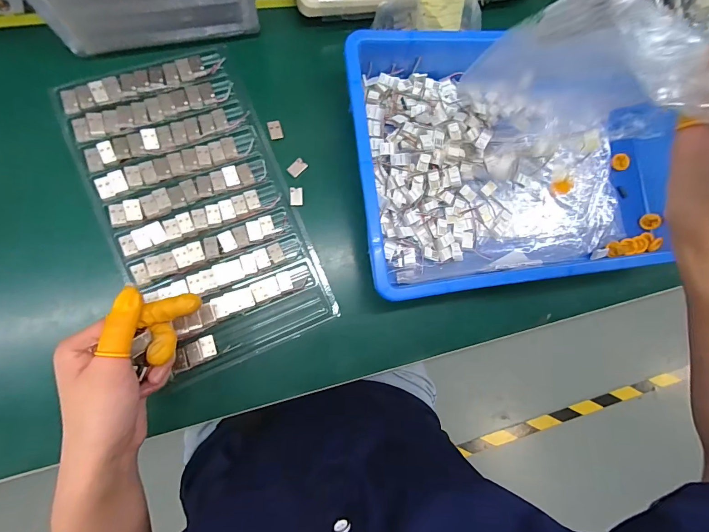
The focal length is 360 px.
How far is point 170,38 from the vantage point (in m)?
0.352

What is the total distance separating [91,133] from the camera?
34.1cm

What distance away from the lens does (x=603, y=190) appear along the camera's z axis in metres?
0.392

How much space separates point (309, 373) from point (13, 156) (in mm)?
343

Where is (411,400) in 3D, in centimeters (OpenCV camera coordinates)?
(8.2, 19.0, 50.5)

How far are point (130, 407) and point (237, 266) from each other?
0.460ft

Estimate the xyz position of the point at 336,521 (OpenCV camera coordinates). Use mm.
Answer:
(-10, 152, 213)

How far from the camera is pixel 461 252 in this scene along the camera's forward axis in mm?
372

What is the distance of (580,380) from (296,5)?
1.357 m

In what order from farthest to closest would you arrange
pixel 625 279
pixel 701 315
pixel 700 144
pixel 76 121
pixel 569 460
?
pixel 569 460 → pixel 625 279 → pixel 76 121 → pixel 701 315 → pixel 700 144

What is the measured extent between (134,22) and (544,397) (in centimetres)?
139.1

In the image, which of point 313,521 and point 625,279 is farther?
point 625,279

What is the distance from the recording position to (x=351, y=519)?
0.698 feet

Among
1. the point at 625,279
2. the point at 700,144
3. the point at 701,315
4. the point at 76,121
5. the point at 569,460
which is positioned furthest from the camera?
the point at 569,460

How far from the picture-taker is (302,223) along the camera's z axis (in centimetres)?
36.3

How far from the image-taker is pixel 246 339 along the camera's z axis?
1.131 feet

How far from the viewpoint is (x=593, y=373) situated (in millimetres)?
1210

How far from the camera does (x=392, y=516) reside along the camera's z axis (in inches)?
8.36

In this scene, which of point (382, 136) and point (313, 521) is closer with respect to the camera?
point (313, 521)

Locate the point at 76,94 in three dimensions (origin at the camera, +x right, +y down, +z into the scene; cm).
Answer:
(-24.9, -15.4, 34.3)

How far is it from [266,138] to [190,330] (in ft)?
0.645

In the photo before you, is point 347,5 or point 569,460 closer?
point 347,5

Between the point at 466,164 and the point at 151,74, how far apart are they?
31.9cm
